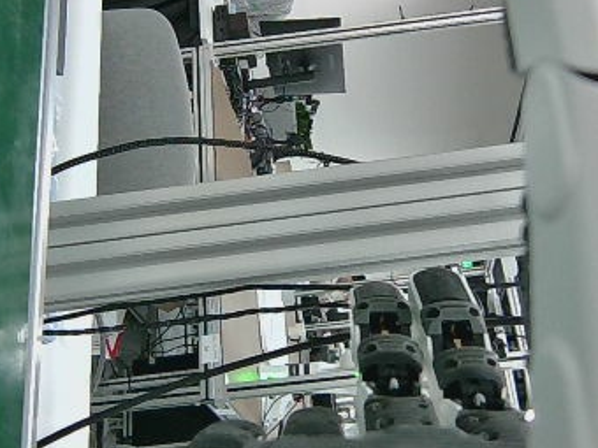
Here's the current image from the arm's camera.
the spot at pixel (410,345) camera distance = 0.21 metres
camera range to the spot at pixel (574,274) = 0.07 metres
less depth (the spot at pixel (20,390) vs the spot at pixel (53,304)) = The spot at pixel (20,390)
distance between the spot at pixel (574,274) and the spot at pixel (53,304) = 0.45 metres
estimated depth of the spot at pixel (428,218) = 0.46 metres
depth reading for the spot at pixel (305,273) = 0.46 metres
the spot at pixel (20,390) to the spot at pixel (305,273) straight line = 0.20 metres
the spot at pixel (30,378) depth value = 0.31 metres
